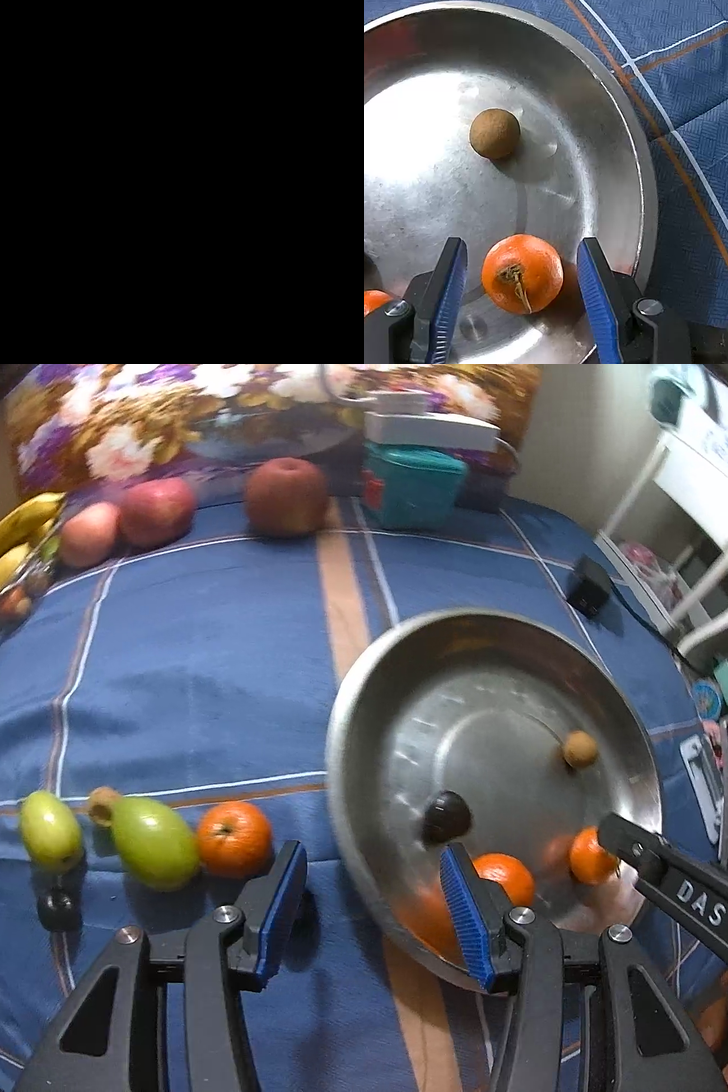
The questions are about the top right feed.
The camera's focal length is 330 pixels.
(1) Width of the brown round fruit at column 496, row 133 please. Give it in centimeters. Leave out the unit.
Solution: 2.6
(2) At what distance from the camera does the brown round fruit at column 496, row 133 appear (centimeters)? Leave out the unit.
Solution: 15.6
